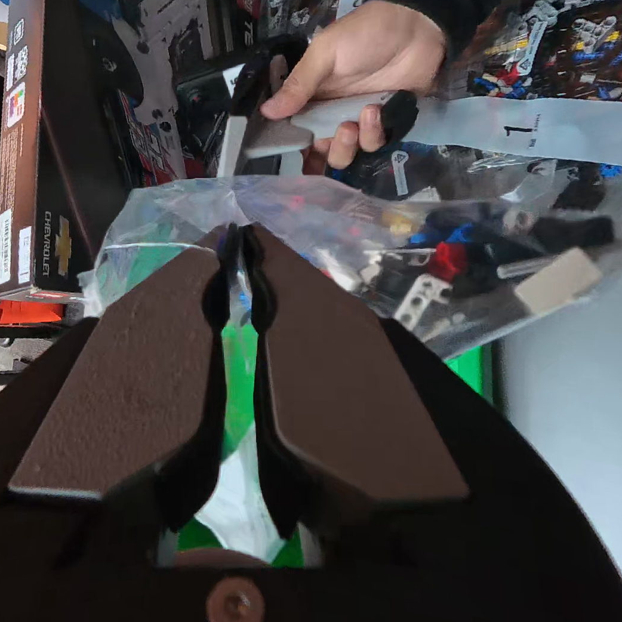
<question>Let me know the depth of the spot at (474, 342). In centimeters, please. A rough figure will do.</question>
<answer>21 cm.</answer>
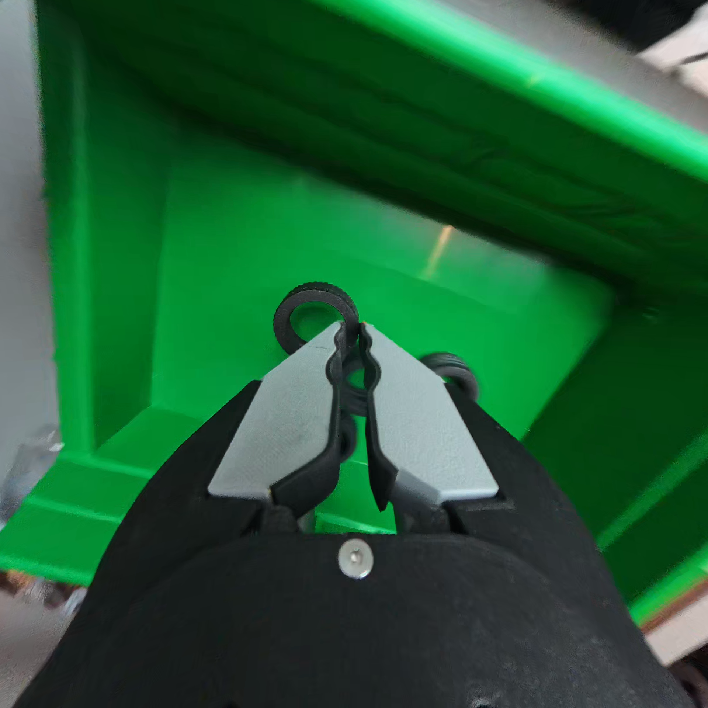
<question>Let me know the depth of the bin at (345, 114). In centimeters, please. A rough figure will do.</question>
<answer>10 cm.</answer>
